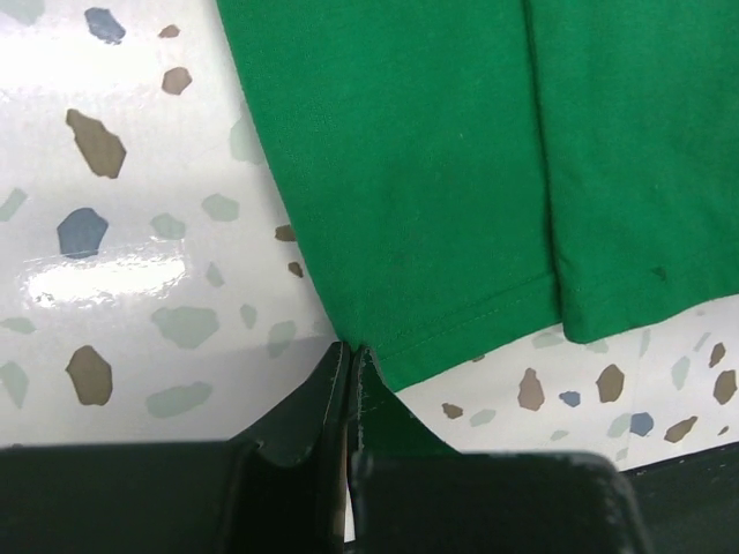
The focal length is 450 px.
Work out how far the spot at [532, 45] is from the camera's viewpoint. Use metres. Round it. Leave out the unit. 0.15
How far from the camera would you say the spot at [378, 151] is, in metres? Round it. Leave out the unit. 0.14
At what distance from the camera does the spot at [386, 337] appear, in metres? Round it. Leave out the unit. 0.16
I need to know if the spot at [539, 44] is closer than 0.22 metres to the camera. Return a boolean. true
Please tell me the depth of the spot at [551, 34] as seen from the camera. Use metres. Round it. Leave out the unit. 0.15
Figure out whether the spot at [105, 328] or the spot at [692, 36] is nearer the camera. spot at [105, 328]
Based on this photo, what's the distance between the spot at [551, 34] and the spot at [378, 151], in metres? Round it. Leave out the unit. 0.07
